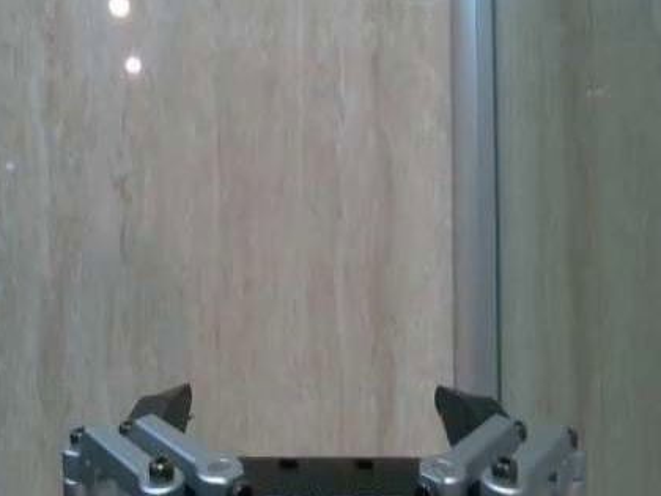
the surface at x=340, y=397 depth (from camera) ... 22.0 inches.
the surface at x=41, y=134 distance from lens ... 18.2 inches.
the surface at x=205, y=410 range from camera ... 20.1 inches.
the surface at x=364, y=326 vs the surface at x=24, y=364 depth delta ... 4.3 inches.
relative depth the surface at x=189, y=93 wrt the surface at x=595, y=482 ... -4.9 inches.
